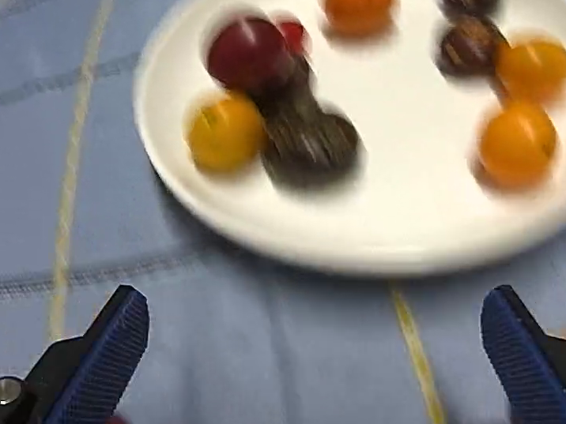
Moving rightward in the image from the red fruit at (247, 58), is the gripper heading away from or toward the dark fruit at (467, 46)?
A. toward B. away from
A.
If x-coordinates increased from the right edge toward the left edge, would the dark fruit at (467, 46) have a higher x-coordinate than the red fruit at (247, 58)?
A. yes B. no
B.
